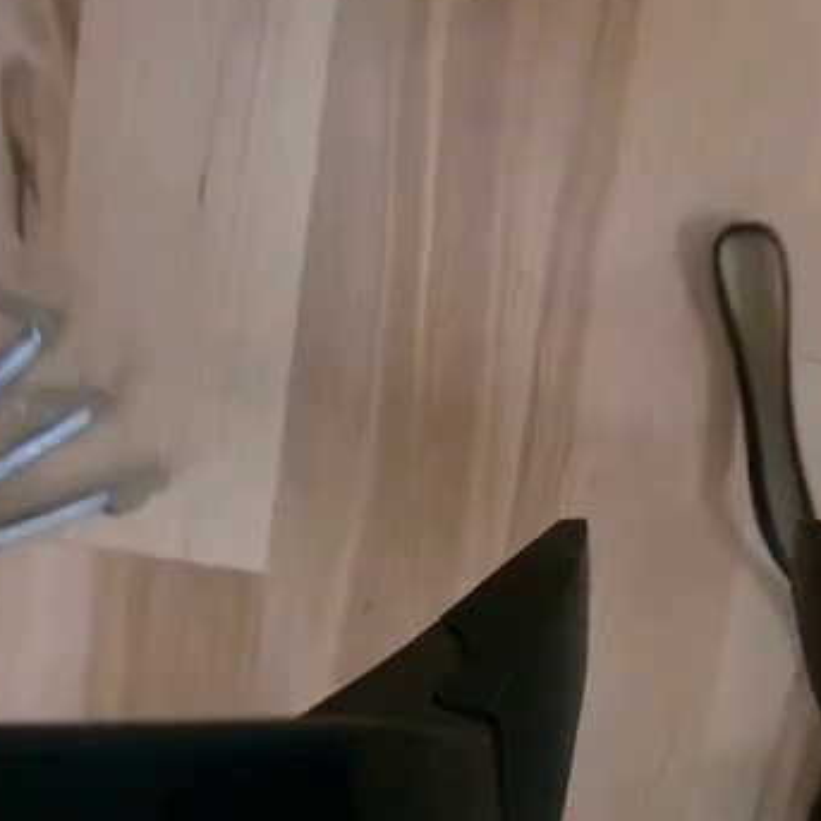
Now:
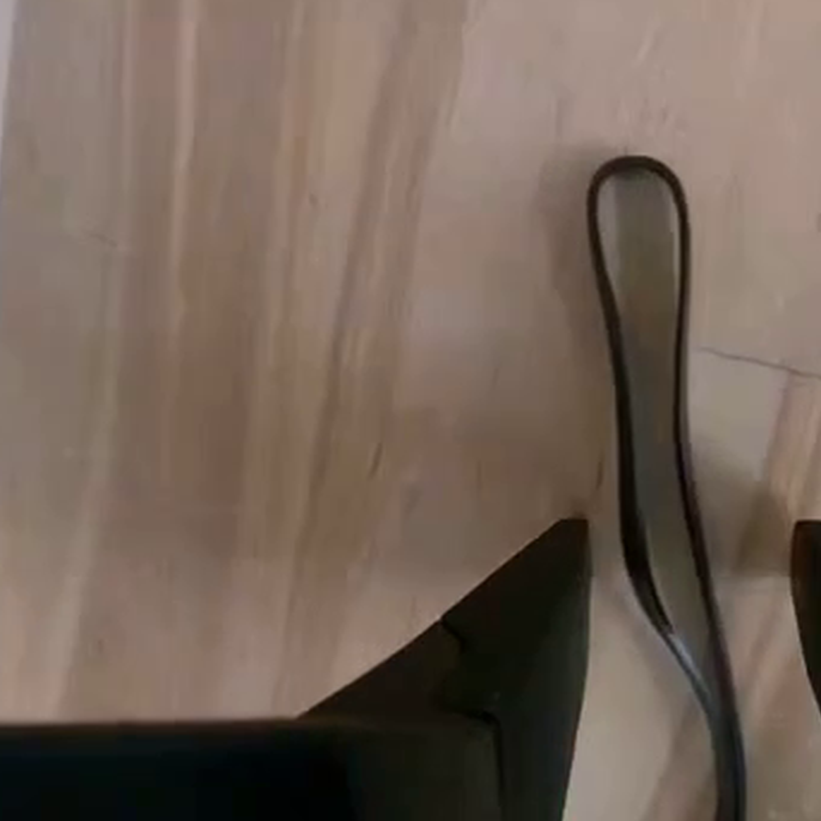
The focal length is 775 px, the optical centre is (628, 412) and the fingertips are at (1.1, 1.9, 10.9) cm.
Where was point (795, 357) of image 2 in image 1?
out of view
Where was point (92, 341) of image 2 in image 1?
[362, 377]
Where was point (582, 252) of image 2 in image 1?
[710, 292]
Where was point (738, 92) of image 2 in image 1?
[819, 165]
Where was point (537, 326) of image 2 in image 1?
[680, 349]
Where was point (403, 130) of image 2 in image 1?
[581, 209]
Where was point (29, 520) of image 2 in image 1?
[316, 513]
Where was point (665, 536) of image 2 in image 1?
[786, 506]
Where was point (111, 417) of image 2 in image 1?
[375, 433]
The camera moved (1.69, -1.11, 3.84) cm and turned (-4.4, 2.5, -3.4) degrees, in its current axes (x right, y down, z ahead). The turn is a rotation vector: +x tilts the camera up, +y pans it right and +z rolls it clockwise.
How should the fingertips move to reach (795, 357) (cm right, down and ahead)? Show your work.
In image 1: out of view, so can't triangulate
Estimated depth ≈ 10.9 cm
Right of the camera = (x − centre x) × depth ÷ focal length = (795 − 628) × 10.9 ÷ 775 = 2.3 cm
Down from the camera = (y − centre y) × depth ÷ focal length = (357 − 412) × 10.9 ÷ 775 = -0.8 cm
From the fingertips = (right, down, depth) − fingertips = (2.3, -0.8, 10.9) − (1.1, 1.9, 10.9) = (1.2, -2.7, 0.0) cm
Would closing now pinch that exact spot? no
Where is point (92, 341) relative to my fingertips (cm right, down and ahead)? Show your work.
In image 1: (362, 377)
Lens distortion: small
Without the rotation = (362, 377) rotated by (4.4, -2.5, 3.4) degrees = (326, 299)
Shift in x = 326 − 92 = 234 px
Pixels from centre = 326 − 628 = -302 px
Depth = (focal length × move right − pixels from centre × move ahead) ÷ shift = (775 × 1.69 − (-302) × 3.84) ÷ 234 = (1309.75 − (-1159.68)) ÷ 234 = 2469.43 ÷ 234 = 10.6 cm
Right of the camera = (x − centre x) × depth ÷ focal length = (92 − 628) × 10.6 ÷ 775 = -7.3 cm
Down from the camera = (y − centre y) × depth ÷ focal length = (341 − 412) × 10.6 ÷ 775 = -1.0 cm
From the fingertips = (right, down, depth) − fingertips = (-7.3, -1.0, 10.6) − (1.1, 1.9, 10.9) = (-8.4, -2.9, -0.3) cm
Would closing now pinch that exact spot? no
